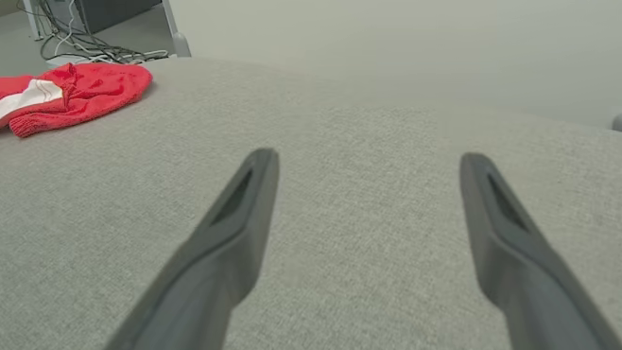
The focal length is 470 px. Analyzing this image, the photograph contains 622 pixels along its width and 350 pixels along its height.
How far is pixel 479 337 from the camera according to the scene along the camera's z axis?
20.1 cm

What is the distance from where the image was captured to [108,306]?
0.26 metres

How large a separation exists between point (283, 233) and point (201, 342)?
0.687 feet

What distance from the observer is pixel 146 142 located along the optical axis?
412 mm

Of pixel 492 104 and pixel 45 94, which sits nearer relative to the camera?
pixel 45 94

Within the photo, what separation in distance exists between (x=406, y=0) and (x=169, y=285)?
69.2 centimetres

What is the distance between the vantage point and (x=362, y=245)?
0.855 feet

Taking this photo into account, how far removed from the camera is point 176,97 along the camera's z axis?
49.0 centimetres

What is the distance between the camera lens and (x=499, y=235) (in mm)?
80

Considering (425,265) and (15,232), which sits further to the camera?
(15,232)

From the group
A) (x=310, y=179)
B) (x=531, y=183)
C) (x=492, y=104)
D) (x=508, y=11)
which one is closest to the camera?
(x=531, y=183)

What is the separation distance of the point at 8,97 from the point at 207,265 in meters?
0.50

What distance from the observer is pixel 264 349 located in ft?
0.72

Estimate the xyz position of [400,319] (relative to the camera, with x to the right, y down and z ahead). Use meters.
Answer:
(0.042, 0.067, 0.218)

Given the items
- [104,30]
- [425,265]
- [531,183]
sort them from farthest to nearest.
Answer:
1. [104,30]
2. [531,183]
3. [425,265]

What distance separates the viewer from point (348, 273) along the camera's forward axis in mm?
247

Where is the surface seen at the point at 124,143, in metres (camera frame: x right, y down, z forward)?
(-0.158, -0.028, 0.416)

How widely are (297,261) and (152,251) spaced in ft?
0.30

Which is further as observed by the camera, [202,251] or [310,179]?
[310,179]

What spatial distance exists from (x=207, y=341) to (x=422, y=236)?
0.20m

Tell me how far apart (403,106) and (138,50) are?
5.322 ft

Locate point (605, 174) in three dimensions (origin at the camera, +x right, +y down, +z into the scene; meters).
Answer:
(0.194, 0.000, 0.282)

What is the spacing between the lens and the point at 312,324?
0.23 m
